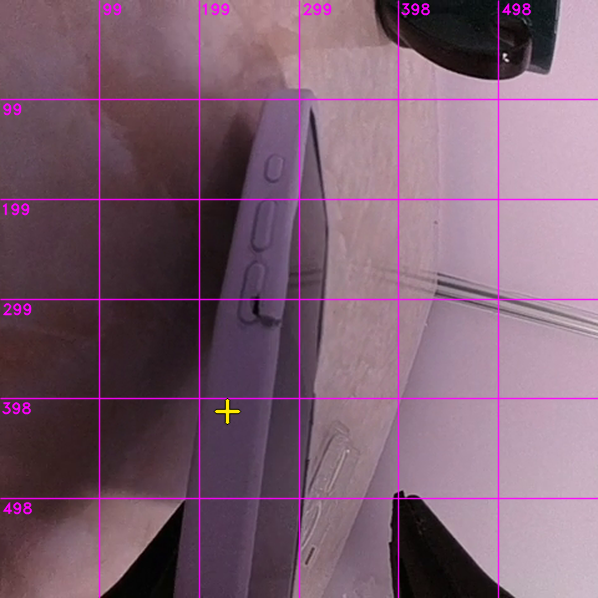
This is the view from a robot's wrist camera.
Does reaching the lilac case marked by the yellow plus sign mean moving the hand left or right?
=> Left.
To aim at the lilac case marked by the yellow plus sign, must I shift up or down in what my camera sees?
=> Up.
